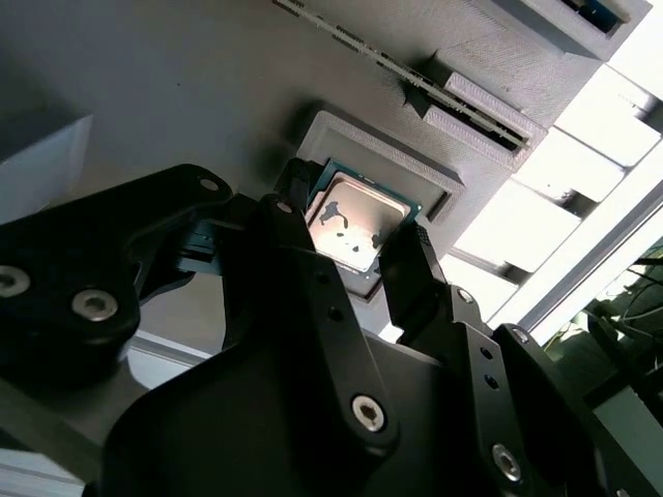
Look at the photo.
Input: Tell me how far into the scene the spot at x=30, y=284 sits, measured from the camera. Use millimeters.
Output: Approximately 60mm.
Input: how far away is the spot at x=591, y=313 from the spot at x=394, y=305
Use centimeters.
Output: Approximately 140.1cm.
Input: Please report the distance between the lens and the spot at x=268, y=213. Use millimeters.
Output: Approximately 108mm.
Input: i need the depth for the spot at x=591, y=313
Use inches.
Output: Approximately 50.2in.
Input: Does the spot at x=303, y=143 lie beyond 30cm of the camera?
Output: No.
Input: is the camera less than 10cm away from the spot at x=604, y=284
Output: No.
